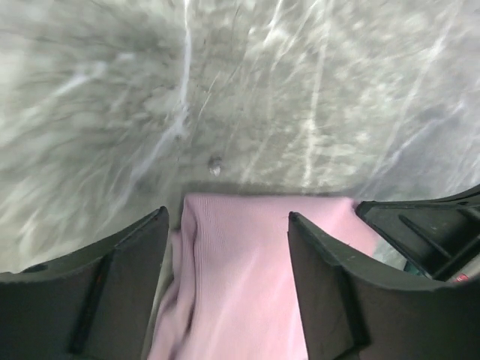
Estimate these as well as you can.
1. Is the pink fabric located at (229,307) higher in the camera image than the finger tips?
no
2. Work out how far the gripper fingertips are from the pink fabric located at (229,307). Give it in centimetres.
10.6
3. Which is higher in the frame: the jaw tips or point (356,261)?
the jaw tips
